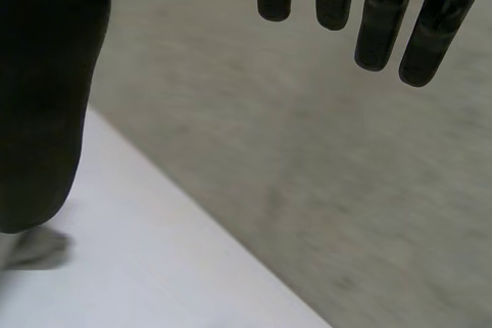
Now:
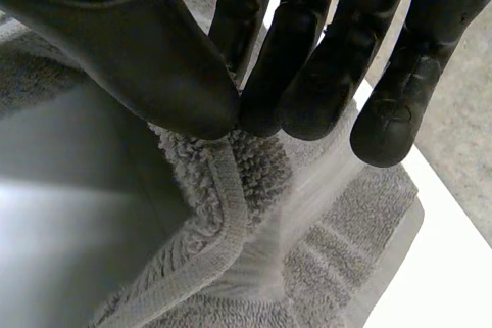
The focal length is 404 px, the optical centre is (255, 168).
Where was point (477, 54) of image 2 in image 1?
[300, 189]
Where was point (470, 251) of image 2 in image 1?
out of view
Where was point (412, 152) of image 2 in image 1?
[273, 286]
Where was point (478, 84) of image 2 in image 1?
[308, 213]
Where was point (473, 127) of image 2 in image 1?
[316, 250]
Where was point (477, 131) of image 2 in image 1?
[320, 253]
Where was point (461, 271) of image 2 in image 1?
out of view
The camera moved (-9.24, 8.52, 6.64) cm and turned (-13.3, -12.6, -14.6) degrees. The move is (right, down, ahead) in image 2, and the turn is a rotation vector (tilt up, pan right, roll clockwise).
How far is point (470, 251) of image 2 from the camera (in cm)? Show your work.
Same point in image 1: out of view, so can't triangulate
Estimated depth ≈ 52.8 cm
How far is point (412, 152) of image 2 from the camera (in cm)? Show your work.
Same point in image 1: (273, 286)
Lens distortion: small
Without the rotation = (273, 286) rotated by (13.3, 12.6, 14.6) degrees = (343, 203)
Disparity in x = 343 - 412 = -69 px
Pixels from centre = 343 - 255 = 88 px
Depth = (focal length · move right - pixels from centre · move ahead) / disparity = (404 · (-9.24) - 88 · 6.64) / (-69) = (-3732.96 - 584.32) / (-69) = -4317.28 / (-69) = 62.6 cm
